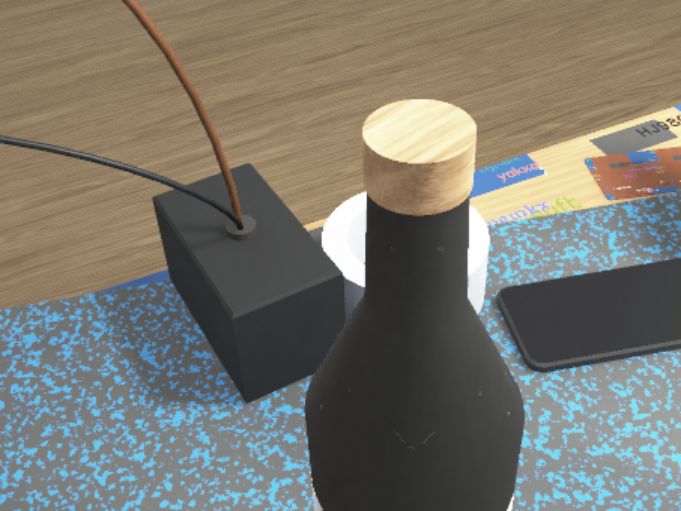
what is distance between the card @ (648,173) and the bottle @ (414,430)
[inches]
Approx. 19.5 in
How far away does the bottle @ (414,430) sit from the point where this was shot? [inches]
Approx. 11.0 in
How far into the scene is the phone @ (623,313), counting from the camera? [inches]
Approx. 23.2 in
Distance of the card @ (648,173) from the lens? [inches]
Approx. 28.0 in
Work out how far pixel (241,262) is from the camera's viewpoint. [inches]
Approx. 21.1 in
camera to pixel (349,230) distance pls
[inches]
Approx. 23.8 in
